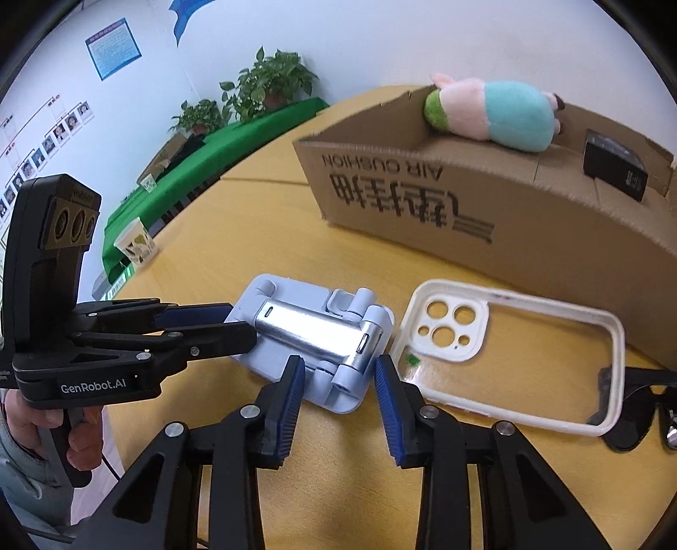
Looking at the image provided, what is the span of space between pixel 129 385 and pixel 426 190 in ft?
0.60

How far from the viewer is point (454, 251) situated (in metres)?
0.17

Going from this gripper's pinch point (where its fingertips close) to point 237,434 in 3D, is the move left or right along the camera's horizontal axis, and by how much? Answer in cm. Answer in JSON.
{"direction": "left", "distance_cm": 3.1}

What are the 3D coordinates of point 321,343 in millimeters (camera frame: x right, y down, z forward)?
(-8, 23, 125)

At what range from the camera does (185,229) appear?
39.8 centimetres

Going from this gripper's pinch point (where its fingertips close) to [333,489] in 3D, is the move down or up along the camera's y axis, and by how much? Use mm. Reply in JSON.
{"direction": "down", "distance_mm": 72}

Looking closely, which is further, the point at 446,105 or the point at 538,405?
the point at 446,105

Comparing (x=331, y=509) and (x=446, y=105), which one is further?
(x=446, y=105)

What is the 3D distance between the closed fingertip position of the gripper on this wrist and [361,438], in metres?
0.05

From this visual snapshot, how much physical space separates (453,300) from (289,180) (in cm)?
30.4

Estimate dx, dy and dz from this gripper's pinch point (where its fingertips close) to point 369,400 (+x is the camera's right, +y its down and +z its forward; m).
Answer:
(0.017, 0.025, 0.015)

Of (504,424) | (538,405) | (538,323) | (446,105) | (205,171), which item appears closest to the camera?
(504,424)

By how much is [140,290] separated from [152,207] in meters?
0.62

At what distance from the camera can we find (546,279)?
0.409 ft

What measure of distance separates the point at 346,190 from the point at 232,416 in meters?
0.18

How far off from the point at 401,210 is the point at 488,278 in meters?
0.08

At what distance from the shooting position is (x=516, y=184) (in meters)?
0.10

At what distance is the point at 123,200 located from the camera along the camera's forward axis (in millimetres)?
1390

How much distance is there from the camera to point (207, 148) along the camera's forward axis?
39.33 inches

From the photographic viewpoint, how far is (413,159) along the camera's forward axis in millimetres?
131

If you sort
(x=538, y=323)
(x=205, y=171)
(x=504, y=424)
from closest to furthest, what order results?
(x=504, y=424) < (x=538, y=323) < (x=205, y=171)

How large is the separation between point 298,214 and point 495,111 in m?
0.28

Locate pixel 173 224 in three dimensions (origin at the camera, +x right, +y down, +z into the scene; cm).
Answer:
(-33.8, -14.6, 44.7)

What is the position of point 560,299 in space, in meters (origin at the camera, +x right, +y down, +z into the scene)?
(0.144, 0.003, 0.124)

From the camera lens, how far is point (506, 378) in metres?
0.12

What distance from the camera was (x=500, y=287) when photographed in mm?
159
